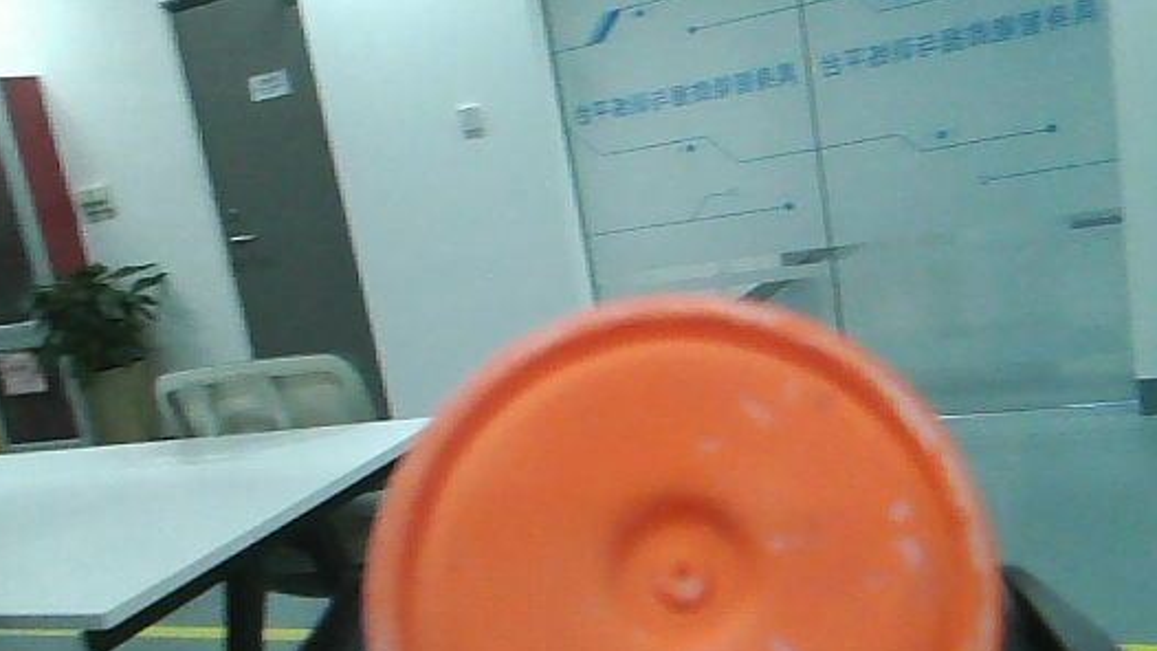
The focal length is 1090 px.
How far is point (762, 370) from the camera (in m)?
0.088
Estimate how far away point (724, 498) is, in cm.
8.6
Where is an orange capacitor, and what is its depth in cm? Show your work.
Position in the image: (685, 579)
Opposite edges: (366, 603), (999, 603)
Size in pixels = 999 - 366 = 633 px
Real size ≈ 4.8 cm
Depth = focal length · real size / size in pixels = 1090 · 4.8 / 633 = 8.3 cm
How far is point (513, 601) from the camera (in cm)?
8.3
